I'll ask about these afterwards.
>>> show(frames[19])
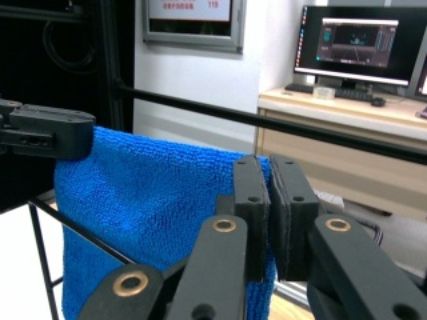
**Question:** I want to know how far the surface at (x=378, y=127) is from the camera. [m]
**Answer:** It's roughly 1.091 m from the lens.

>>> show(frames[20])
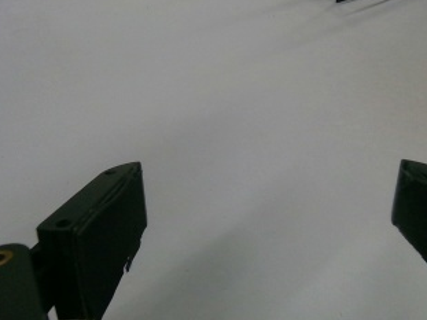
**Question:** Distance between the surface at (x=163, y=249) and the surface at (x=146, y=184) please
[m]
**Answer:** Around 0.040 m, point to point.

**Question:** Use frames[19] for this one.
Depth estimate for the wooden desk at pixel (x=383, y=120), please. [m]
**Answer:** Approximately 1.085 m.

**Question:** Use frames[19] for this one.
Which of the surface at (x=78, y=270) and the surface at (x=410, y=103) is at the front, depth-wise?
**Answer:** Should be the surface at (x=78, y=270).

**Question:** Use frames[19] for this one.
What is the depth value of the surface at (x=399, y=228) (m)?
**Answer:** Around 1.617 m.

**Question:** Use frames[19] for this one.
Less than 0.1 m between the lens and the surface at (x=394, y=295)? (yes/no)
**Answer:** yes

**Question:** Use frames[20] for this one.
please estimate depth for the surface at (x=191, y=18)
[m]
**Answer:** 0.288 m.

